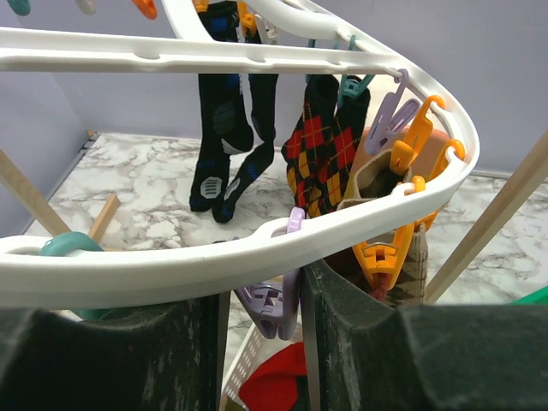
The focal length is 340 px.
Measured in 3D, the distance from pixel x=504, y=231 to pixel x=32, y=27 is 976 millimeters.
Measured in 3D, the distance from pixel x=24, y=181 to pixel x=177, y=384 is 516 millimeters.
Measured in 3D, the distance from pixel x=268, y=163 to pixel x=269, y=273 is 478 millimeters.
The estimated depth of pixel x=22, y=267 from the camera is 78 millimeters.
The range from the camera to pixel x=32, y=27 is 633 millimeters.
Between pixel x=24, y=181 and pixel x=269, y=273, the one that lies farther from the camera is pixel x=24, y=181.
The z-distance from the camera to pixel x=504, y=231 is 625 millimeters.
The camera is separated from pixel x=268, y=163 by 572 millimeters.
